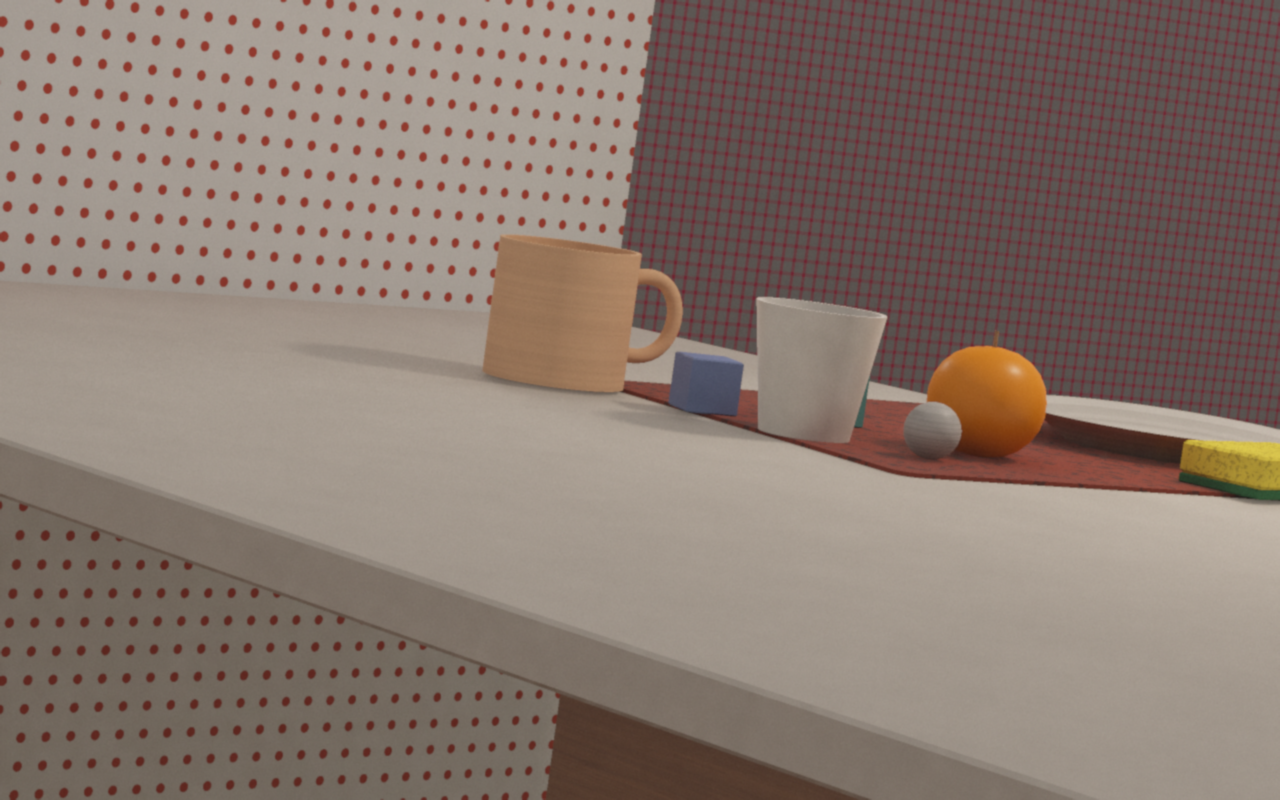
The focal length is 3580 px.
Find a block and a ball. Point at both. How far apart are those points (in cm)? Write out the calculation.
Block: pixel (706, 384), depth ≈ 220.2 cm
Ball: pixel (932, 430), depth ≈ 210.1 cm
Gap across the image ≈ 13.4 cm
Depth gap = 220.2 − 210.1 = 10.1 cm
Distance = √(gap across the image² + depth gap²) = √(13.4² + 10.1²) = 16.8 cm
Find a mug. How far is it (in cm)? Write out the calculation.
Location: (570, 313)
Edges: (576, 389), (595, 244)
Apparent size = √((595 − 576)² + (389 − 244)²) = 146 px
Physical size ≈ 9.2 cm
Depth = focal length × physical size ÷ apparent size = 3580 × 9.2 ÷ 146 = 225.6 cm
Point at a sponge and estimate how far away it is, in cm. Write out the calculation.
Location: (1233, 467)
Edges: (1228, 492), (1230, 441)
Apparent size = √((1230 − 1228)² + (492 − 441)²) = 51 px
Physical size ≈ 3.1 cm
Depth = focal length × physical size ÷ apparent size = 3580 × 3.1 ÷ 51 = 217.6 cm
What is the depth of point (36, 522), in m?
2.526
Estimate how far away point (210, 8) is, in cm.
255.0
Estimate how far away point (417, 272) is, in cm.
271.5
